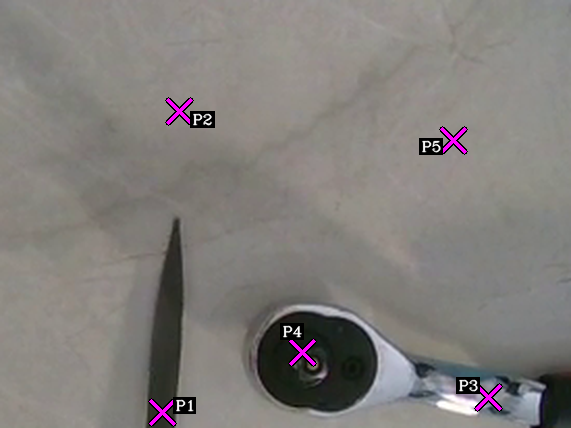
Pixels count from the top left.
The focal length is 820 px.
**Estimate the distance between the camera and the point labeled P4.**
From the viewpoint of this photo, the point labeled P4 is 0.19 metres away.

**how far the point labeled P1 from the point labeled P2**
Going straight from the point labeled P1 to the point labeled P2 covers 0.07 metres.

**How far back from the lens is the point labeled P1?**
The distance between the lens and the point labeled P1 is 0.20 metres.

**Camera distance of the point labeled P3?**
Seen from the camera, the point labeled P3 lies at a depth of 0.22 metres.

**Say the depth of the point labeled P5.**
In camera coordinates, the point labeled P5 has a depth of 0.21 metres.

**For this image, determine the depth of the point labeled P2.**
The point labeled P2 sits 0.19 metres from the camera.

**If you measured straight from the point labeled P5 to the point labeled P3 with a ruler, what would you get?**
The 3D distance between the point labeled P5 and the point labeled P3 comes to 0.07 metres.

